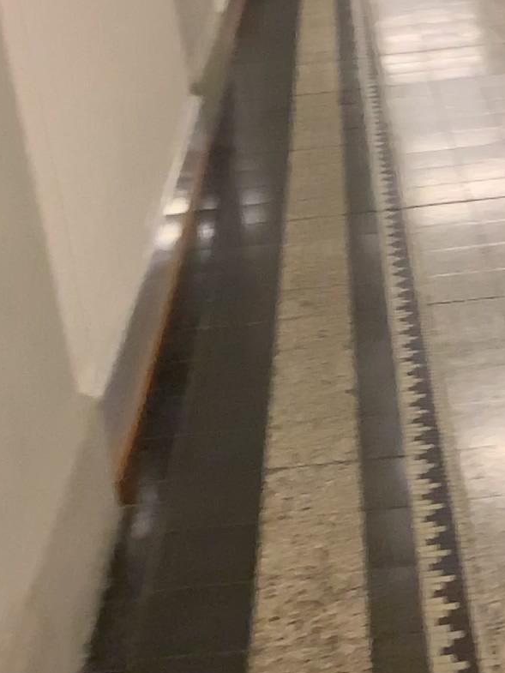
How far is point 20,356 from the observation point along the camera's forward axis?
2.28 m

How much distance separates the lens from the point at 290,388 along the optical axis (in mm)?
3253

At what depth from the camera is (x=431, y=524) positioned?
2.65 m

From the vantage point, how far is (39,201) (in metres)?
2.49

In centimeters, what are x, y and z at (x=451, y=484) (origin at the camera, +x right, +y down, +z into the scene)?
(40, 30, 276)

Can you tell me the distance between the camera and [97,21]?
11.0 ft

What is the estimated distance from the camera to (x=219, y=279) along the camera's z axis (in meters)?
3.96

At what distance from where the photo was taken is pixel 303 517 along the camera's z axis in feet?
8.95

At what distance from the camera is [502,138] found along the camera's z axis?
15.7ft

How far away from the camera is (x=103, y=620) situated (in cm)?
247
